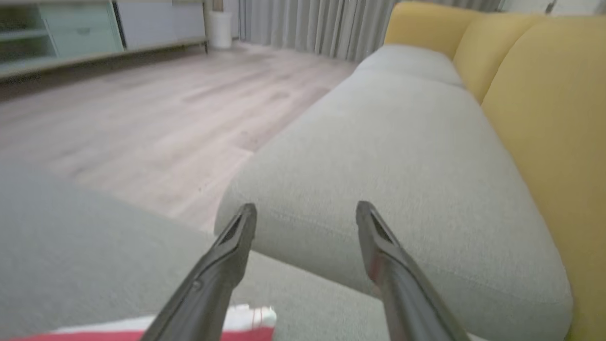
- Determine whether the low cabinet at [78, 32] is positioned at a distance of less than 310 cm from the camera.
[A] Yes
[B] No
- A
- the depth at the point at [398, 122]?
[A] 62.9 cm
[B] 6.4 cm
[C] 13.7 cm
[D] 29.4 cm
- A
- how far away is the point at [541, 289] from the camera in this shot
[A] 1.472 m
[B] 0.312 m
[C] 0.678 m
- B
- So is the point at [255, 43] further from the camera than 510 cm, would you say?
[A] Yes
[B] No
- B
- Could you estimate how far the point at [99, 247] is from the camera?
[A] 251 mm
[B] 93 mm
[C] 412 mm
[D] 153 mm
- A
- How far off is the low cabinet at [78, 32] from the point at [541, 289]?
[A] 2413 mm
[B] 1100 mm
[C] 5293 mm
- A
